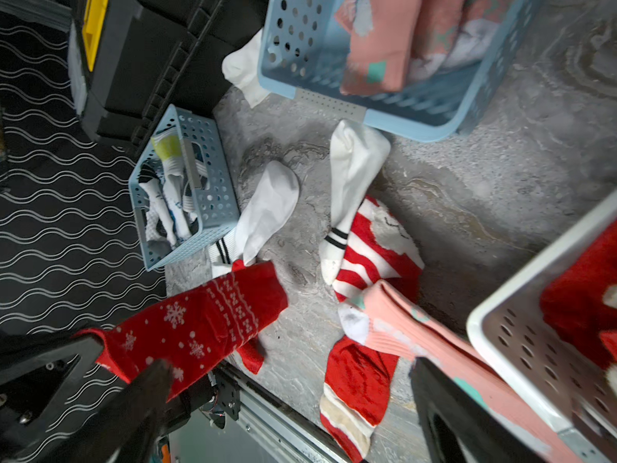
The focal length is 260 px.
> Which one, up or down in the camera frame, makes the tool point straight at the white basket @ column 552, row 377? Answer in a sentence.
The gripper should go down.
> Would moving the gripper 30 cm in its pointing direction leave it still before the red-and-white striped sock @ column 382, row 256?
No.
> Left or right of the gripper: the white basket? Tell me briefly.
Going by the photo, right.
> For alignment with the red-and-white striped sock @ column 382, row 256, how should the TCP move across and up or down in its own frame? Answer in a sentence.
Move the gripper 8.3 cm right and 4.5 cm down.
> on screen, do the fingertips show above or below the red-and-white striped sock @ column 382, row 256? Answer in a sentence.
The fingertips appear below the red-and-white striped sock @ column 382, row 256 in the photo.
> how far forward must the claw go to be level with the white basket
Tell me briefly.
About 4.5 cm.
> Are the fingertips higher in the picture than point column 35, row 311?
No.
